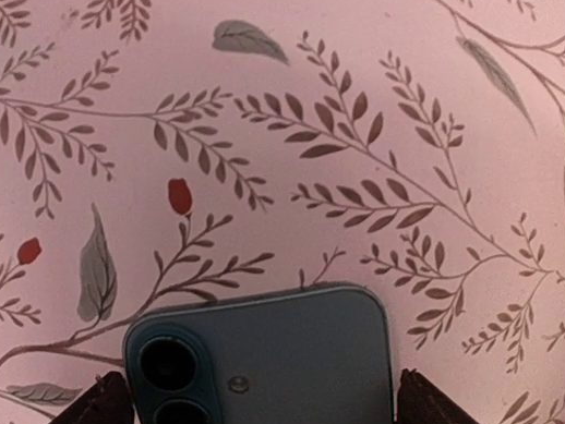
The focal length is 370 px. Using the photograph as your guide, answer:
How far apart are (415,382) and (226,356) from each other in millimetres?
51

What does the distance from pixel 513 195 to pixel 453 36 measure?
5.5cm

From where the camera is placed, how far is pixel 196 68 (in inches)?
3.83

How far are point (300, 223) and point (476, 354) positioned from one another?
72 mm

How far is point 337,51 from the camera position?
101mm

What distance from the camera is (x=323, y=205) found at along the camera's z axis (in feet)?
0.326

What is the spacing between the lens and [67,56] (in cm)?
9.4

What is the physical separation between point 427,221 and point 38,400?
0.437 feet

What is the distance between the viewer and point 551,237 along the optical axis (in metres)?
0.106

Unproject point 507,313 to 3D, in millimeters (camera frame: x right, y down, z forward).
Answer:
(74, 33, 104)

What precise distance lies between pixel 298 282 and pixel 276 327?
13 mm

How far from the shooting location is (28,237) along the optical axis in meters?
0.092

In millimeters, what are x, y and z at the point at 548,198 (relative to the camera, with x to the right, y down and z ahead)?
(91, -4, 106)

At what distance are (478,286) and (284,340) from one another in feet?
0.202

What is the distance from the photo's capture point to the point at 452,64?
0.104 meters

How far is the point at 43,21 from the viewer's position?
0.093 meters

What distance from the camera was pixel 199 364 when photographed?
0.307 ft

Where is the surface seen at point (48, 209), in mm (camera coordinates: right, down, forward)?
(-68, 0, 93)
